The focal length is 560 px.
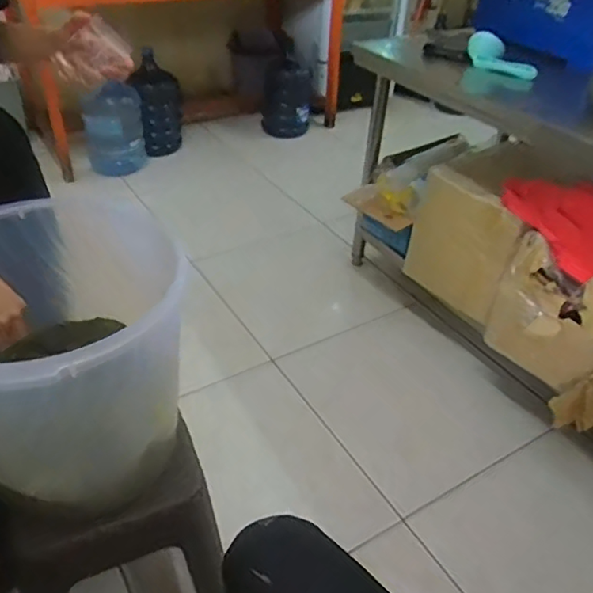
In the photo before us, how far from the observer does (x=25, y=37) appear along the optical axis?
79.0cm

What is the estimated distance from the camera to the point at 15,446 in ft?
2.23

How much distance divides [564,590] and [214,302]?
128.4 centimetres

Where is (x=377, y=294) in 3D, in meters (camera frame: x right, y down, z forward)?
(0.292, -0.006, 2.055)

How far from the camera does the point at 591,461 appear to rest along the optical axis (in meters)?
1.42

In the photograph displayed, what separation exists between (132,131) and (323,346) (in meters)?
1.61

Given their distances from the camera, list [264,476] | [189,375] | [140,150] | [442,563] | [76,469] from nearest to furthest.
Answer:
1. [76,469]
2. [442,563]
3. [264,476]
4. [189,375]
5. [140,150]

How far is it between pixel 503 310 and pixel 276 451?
0.66 m

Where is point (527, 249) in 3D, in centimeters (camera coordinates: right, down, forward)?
(55.2, -11.2, 136.6)

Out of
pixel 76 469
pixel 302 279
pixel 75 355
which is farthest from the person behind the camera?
pixel 302 279

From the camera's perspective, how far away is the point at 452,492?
52.84 inches

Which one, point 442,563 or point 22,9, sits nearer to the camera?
point 442,563

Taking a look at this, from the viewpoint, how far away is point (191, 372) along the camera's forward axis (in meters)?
1.73

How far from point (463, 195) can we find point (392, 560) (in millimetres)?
897

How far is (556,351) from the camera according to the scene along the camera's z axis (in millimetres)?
1339

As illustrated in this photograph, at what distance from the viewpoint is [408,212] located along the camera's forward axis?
5.710 feet

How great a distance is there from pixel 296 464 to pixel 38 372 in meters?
0.95

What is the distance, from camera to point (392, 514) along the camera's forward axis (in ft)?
4.34

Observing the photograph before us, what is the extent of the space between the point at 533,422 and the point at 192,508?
105.9cm

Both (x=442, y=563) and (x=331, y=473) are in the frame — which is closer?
(x=442, y=563)

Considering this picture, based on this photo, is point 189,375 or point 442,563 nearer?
point 442,563

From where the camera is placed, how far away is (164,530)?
84.2 centimetres

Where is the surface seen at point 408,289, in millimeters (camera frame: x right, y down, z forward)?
(388, -25, 1967)
